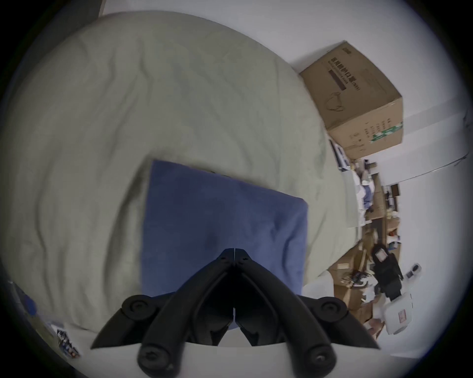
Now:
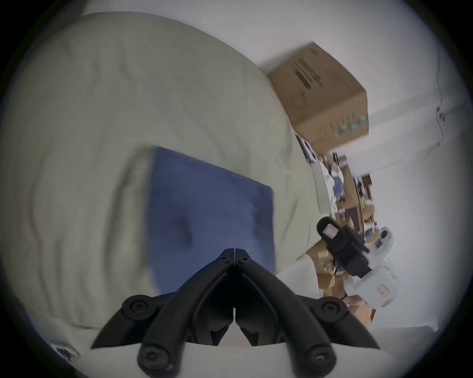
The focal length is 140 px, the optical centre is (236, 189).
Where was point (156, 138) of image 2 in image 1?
[174, 144]
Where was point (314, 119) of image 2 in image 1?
[348, 123]
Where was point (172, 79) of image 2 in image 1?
[195, 76]
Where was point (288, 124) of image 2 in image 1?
[322, 128]
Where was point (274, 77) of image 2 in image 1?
[307, 76]
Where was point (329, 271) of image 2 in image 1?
[346, 284]
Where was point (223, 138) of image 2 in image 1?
[251, 143]
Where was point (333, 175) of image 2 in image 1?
[364, 184]
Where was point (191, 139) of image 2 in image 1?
[215, 145]
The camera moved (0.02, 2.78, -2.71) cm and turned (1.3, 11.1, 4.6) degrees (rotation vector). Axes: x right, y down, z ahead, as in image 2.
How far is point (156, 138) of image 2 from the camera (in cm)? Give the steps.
Same point in image 1: (174, 144)
Lens distortion: too large to triangulate
Depth ≈ 18.3 cm
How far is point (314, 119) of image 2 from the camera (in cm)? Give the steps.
Same point in image 1: (348, 123)
Lens distortion: too large to triangulate
Depth ≈ 63.9 cm
